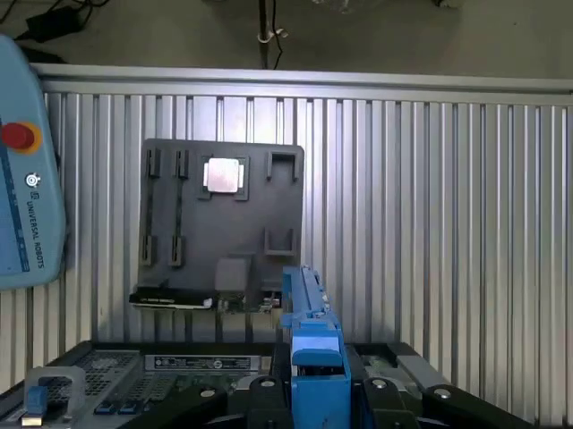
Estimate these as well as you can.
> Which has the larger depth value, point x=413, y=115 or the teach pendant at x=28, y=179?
point x=413, y=115
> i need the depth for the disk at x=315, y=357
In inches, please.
about 4.7 inches
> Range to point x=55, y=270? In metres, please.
about 0.414 metres
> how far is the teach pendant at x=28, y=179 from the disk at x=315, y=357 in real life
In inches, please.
about 17.0 inches
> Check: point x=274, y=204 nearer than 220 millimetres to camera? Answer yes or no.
no
